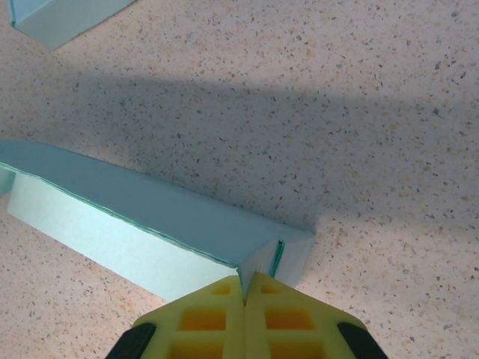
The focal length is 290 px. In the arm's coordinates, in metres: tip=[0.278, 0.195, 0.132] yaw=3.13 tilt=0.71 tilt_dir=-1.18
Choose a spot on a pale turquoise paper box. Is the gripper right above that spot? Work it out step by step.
Pale turquoise paper box: pixel (52, 22)
Going straight down, the gripper lands at: (298, 260)
Error right in the picture: about -0.221 m
Error up in the picture: about 0.223 m
Picture right, in the arm's axes = (cos(yaw), sin(yaw)) = (cos(3.13), sin(3.13)) = (-1.000, 0.012)
Picture up, in the arm's axes = (-sin(yaw), cos(yaw)) = (-0.012, -1.000)
Move = error right * picture right + error up * picture up = -0.221 * (-1.000, 0.012) + 0.223 * (-0.012, -1.000) = (0.218, -0.226) m
Target = tip + move = (0.278, 0.195) + (0.218, -0.226) = (0.496, -0.031) m
Distance to move = sqrt(0.218^2 + (-0.226)^2) = 0.314 m
Lined up (within 0.02 m)? 0.314 >= 0.02, so no
